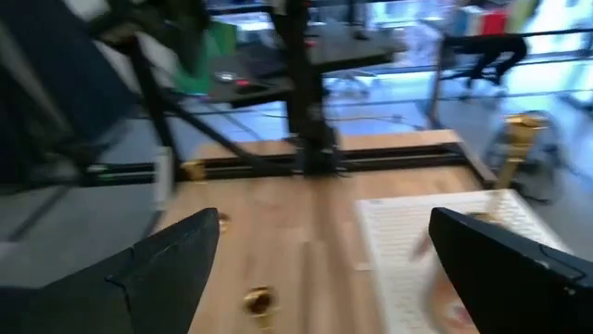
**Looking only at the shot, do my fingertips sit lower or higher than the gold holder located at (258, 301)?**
The fingertips are higher in the shot.

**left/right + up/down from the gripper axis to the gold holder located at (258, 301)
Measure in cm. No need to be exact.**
Aligning the claw with the gold holder located at (258, 301) in the gripper's frame takes 5 cm left and 17 cm down.

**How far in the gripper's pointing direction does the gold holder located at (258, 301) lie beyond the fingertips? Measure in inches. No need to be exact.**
Ignoring sideways offset, the gold holder located at (258, 301) is ahead of the fingertips along the tool axis by 5 in.

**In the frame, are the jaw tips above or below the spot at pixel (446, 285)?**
In the frame, the jaw tips are above the spot at pixel (446, 285).

